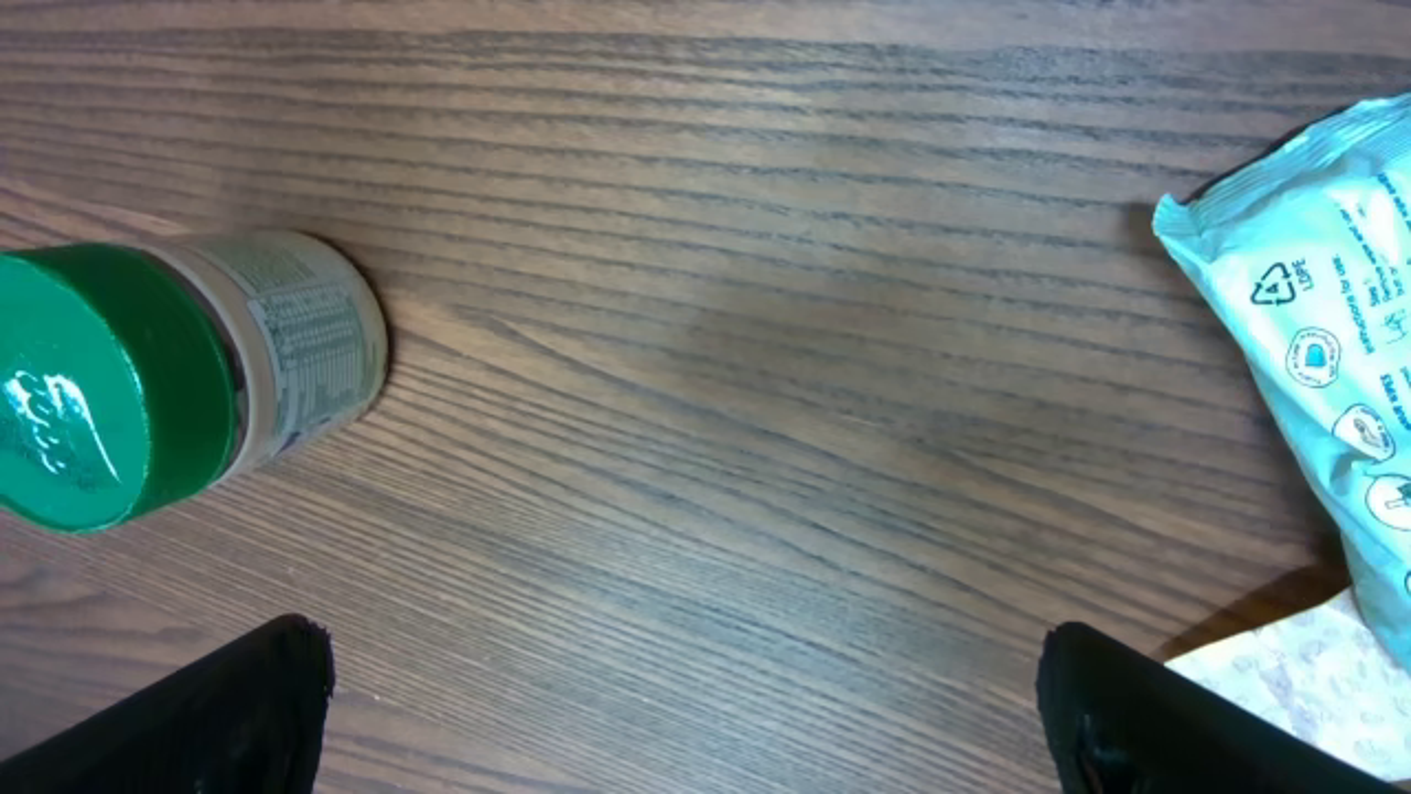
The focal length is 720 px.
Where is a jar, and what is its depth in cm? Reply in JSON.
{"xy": [192, 345], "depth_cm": 16.2}
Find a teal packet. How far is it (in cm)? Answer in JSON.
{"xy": [1290, 241], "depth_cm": 14.6}
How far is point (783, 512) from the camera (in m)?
0.213
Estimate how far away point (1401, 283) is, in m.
0.144
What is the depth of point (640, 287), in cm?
20.6
